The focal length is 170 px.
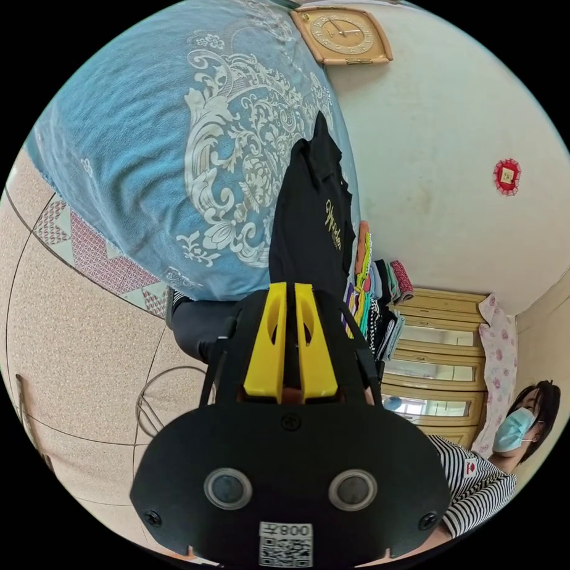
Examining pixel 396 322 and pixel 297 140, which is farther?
pixel 396 322

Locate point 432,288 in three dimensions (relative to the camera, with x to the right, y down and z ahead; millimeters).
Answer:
(1792, 26, 1647)

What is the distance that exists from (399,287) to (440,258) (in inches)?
21.89

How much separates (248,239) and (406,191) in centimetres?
125.0

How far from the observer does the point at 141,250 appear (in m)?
0.204

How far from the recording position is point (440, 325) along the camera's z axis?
1.399 metres

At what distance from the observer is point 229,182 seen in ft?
0.530

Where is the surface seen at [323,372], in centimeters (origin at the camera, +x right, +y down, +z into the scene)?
(1.6, 3.7, 6.5)

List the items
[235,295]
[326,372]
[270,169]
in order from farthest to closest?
[235,295]
[270,169]
[326,372]

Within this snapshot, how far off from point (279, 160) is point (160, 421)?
1.062 m

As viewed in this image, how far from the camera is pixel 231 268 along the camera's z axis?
8.57 inches

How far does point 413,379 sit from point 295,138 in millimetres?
2139

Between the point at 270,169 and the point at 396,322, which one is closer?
the point at 270,169

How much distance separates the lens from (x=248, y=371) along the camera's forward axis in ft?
0.216

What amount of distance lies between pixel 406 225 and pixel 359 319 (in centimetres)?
91.7

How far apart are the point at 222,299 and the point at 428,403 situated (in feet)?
7.079

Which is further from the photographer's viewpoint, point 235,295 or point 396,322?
point 396,322

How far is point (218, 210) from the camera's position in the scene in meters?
0.160

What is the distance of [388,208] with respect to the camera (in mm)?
1079

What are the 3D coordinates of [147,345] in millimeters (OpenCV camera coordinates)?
(-545, 231, 533)

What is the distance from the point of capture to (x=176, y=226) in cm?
15.6

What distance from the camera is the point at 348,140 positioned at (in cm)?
72.6

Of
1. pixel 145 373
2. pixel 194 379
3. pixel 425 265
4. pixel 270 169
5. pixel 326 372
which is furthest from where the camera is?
pixel 425 265
